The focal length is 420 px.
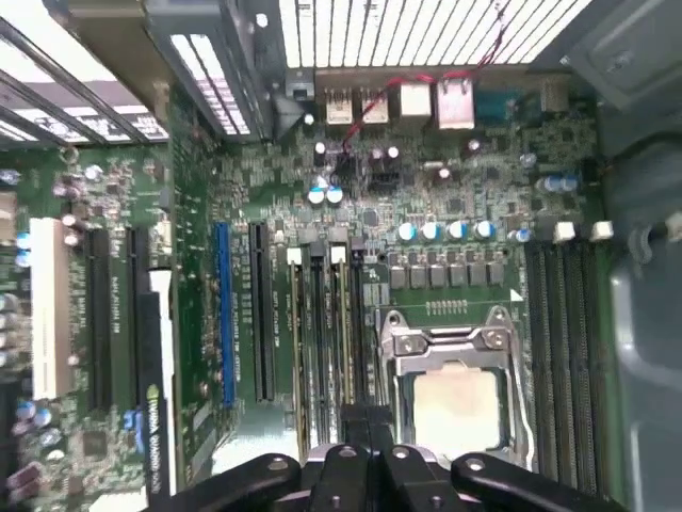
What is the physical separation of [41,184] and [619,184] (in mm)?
299

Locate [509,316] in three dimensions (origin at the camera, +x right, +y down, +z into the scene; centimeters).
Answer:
(8.9, 2.9, 22.2)

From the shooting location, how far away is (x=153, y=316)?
0.481 ft

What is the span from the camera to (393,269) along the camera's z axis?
218mm

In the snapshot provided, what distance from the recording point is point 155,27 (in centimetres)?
11.8

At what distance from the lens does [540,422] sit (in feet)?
0.720

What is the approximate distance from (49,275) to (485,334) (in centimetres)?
21.7

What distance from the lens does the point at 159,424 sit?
0.145 meters

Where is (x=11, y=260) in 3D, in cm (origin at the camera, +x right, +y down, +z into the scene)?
(-16.5, 0.0, 20.8)

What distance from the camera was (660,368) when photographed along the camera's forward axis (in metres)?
0.201

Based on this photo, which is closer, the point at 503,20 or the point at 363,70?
the point at 503,20

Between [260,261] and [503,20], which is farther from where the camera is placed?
[260,261]

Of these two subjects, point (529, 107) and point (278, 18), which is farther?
point (529, 107)

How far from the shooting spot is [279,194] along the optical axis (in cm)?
22.0

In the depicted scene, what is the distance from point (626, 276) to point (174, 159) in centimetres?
22.7

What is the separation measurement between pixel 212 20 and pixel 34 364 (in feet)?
0.577

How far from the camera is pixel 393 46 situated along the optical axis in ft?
0.558

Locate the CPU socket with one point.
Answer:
[452, 394]
